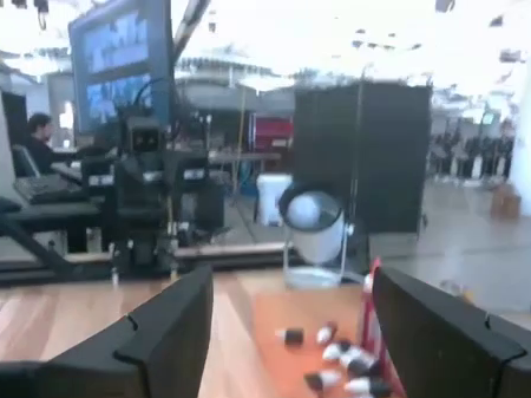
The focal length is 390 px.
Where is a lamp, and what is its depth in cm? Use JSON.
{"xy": [312, 213], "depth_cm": 66.8}
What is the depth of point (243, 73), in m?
4.31
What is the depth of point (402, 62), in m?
4.43
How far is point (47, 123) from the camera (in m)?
3.25
